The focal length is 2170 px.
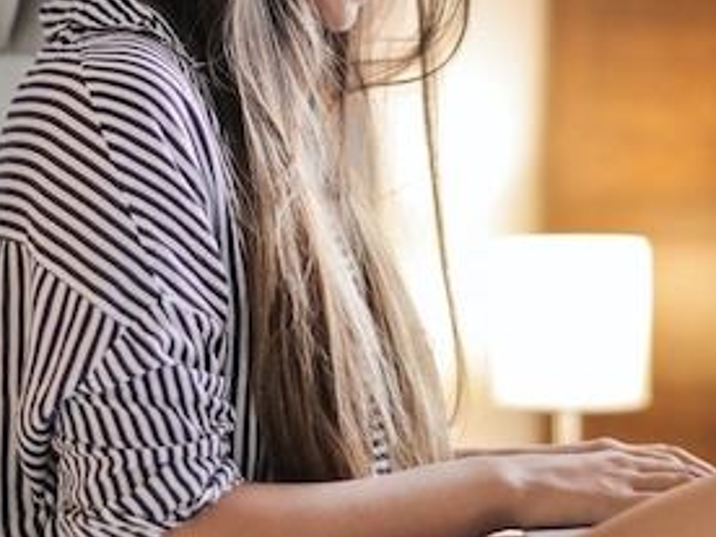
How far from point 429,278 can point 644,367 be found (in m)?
0.36

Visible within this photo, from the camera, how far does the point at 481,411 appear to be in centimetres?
350

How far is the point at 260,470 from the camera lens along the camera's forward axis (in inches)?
62.9

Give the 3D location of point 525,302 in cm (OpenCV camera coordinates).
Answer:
(25, 5, 324)

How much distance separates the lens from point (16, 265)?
1.44 metres

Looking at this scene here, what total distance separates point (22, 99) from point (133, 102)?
9cm

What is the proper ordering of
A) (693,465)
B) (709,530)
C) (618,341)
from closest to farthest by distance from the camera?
(709,530)
(693,465)
(618,341)

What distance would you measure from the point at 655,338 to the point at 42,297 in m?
2.24

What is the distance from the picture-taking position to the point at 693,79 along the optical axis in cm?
351

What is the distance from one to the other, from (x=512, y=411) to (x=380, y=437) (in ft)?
6.09

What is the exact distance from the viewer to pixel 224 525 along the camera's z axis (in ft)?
4.65

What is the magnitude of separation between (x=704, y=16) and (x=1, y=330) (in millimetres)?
2233

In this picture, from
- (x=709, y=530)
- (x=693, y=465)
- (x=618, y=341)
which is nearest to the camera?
(x=709, y=530)

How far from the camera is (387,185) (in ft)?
9.74

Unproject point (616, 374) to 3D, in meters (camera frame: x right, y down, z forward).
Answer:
(0.39, 0.16, 3.27)

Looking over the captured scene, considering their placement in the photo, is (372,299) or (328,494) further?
(372,299)

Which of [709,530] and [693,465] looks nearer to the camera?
[709,530]

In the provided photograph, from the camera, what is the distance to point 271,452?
1597mm

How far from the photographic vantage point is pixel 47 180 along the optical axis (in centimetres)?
144

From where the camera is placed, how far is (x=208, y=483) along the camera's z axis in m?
1.43

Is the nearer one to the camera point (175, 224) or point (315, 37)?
point (175, 224)

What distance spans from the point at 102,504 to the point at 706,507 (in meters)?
0.38

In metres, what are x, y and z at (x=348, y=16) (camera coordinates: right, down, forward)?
(-0.01, -0.21, 1.78)
